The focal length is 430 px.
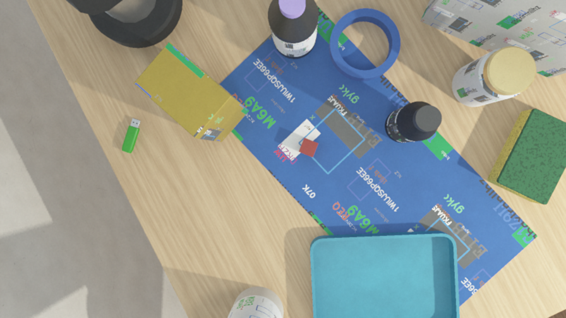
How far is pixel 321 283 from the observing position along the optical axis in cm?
63.0

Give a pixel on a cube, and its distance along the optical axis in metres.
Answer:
[308,147], 0.610 metres

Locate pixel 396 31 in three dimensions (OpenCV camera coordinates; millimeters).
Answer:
(159, -180, 600)

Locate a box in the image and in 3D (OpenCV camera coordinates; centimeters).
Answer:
[190, 95], at (-10.3, -7.1, 47.8)

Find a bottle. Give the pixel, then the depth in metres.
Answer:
(413, 122), 0.503 metres

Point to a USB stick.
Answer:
(131,136)

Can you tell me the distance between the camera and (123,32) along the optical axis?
607 mm

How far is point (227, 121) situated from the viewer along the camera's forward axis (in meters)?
0.557

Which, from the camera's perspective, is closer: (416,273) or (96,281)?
(416,273)

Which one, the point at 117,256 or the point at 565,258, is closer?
the point at 565,258

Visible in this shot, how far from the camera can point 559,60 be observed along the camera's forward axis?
549 mm

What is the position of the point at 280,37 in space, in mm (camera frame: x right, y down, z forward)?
(-4, -151, 530)

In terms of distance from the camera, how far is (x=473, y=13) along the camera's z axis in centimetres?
53.0

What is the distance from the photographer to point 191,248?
0.642m

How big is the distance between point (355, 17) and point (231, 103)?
234 mm

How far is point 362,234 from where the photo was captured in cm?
62.5

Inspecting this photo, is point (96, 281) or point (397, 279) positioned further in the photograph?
point (96, 281)

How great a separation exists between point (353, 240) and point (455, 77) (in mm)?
273

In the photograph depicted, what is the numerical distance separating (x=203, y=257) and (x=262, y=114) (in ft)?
0.759

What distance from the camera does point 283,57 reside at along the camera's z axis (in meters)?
0.631

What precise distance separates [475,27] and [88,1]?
1.551 ft
